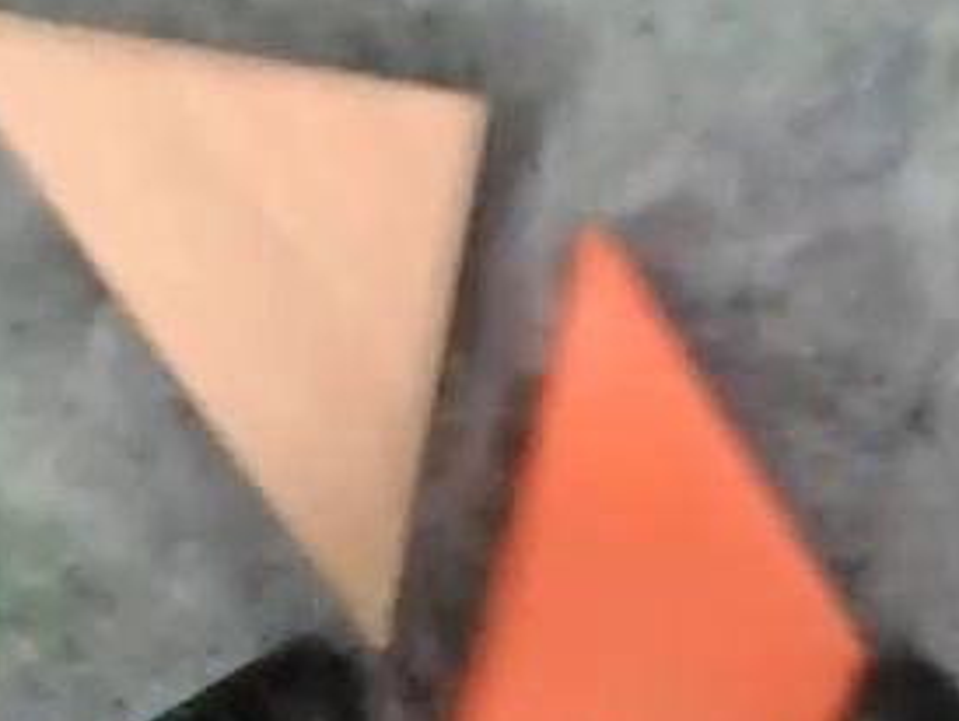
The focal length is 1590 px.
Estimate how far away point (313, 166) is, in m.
0.09
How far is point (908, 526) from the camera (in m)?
0.11
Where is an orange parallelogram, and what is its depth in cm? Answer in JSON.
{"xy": [645, 645], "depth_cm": 10.7}
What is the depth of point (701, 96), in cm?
9.6
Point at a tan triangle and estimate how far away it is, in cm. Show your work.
Position in the image: (260, 222)
Endpoints: (137, 331), (462, 94)
Size in the image = sqrt((462 - 137)^2 + (331 - 94)^2) = 402 px
Actual size ≈ 2.4 cm
Depth = focal length * actual size / size in the image = 1590 * 2.4 / 402 = 9.5 cm
